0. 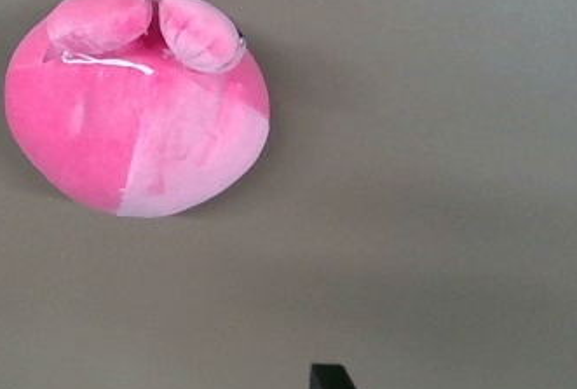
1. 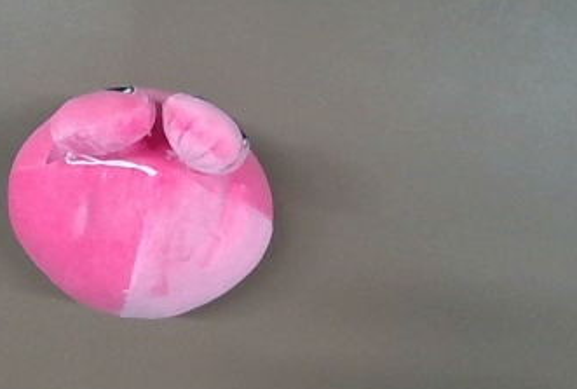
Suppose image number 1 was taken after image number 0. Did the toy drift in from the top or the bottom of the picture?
the top
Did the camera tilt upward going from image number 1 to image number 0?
no
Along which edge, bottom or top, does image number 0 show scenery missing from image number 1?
bottom
